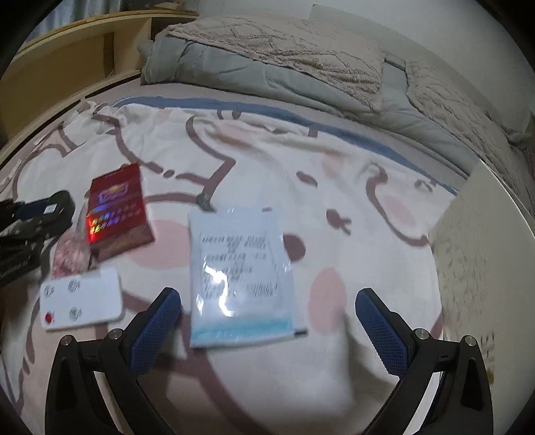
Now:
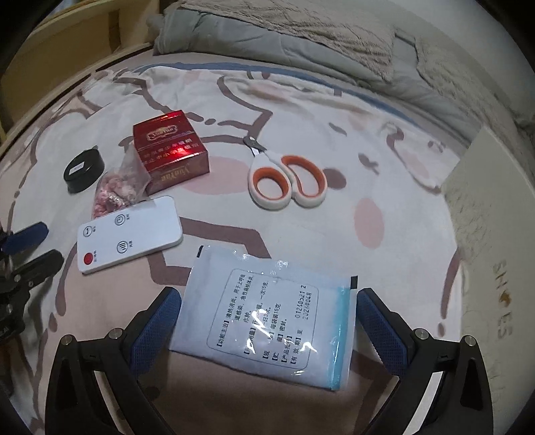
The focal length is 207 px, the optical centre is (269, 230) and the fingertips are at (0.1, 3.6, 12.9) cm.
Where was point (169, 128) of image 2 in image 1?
[120, 188]
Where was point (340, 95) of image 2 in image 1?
[316, 136]
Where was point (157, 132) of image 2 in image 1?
[110, 191]
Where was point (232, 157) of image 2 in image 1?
[180, 221]
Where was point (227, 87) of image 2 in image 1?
[195, 129]
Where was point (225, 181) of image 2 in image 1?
[168, 253]
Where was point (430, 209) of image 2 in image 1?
[411, 267]
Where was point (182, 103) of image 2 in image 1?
[147, 149]
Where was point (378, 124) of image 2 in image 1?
[357, 167]
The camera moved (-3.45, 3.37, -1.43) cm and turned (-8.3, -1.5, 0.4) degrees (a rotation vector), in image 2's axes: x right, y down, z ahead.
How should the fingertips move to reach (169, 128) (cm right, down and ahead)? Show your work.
Match in image 1: (120, 188)
Lens distortion: too large to triangulate
Depth ≈ 15.0 cm
Right of the camera ≈ -8.8 cm
Down from the camera ≈ -8.9 cm
Offset = (right, down, depth) - fingertips = (-8.8, -8.9, 15.0) - (0.1, 3.6, 12.9) = (-8.9, -12.5, 2.1) cm
Between the fingers? no
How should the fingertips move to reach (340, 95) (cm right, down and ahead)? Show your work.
Match in image 1: (316, 136)
Lens distortion: too large to triangulate
Depth ≈ 22.6 cm
Right of the camera ≈ 9.7 cm
Down from the camera ≈ -18.3 cm
Offset = (right, down, depth) - fingertips = (9.7, -18.3, 22.6) - (0.1, 3.6, 12.9) = (9.6, -21.9, 9.7) cm
Between the fingers? no
